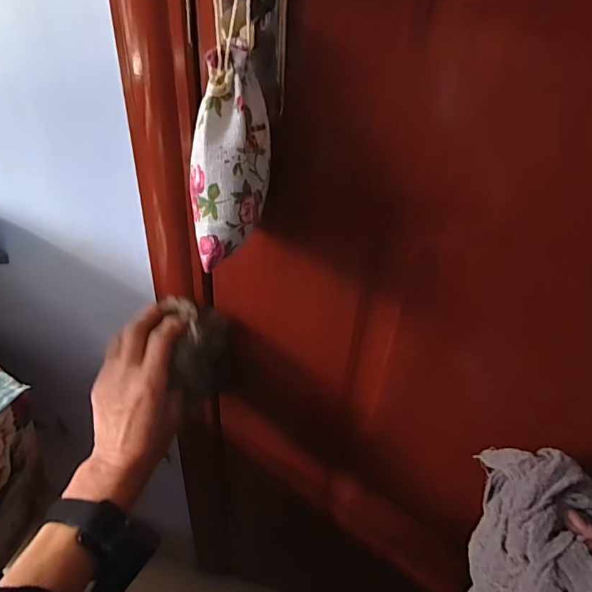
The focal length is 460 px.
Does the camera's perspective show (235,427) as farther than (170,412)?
Yes

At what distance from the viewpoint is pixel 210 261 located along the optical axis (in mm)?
306

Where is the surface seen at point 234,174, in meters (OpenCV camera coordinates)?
(-0.039, -0.075, 0.289)

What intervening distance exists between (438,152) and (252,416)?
35.0 cm

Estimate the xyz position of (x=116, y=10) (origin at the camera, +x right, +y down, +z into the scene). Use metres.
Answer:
(-0.123, -0.194, 0.316)

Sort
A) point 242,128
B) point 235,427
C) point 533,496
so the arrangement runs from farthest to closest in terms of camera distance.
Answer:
point 235,427 > point 533,496 > point 242,128

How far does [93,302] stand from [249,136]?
0.457 metres

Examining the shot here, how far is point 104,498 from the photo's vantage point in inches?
13.29

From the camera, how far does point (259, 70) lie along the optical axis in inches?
12.58

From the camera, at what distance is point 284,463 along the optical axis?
578 mm

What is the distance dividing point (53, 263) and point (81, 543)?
0.404m

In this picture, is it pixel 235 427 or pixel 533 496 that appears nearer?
pixel 533 496

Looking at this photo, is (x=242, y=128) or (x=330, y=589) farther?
(x=330, y=589)

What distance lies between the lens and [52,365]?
2.095 feet

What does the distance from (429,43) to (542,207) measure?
0.150m

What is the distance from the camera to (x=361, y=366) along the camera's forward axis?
45.5 centimetres

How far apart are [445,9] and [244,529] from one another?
2.933 ft

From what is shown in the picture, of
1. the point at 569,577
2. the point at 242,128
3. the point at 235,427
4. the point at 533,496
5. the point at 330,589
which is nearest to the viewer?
the point at 242,128

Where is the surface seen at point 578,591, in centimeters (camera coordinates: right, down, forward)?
(19.5, 20.5, 32.2)

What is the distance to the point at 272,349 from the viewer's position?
467 millimetres

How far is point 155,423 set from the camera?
38.0cm

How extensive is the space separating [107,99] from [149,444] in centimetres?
29.3

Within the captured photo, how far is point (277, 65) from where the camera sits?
31.5 centimetres
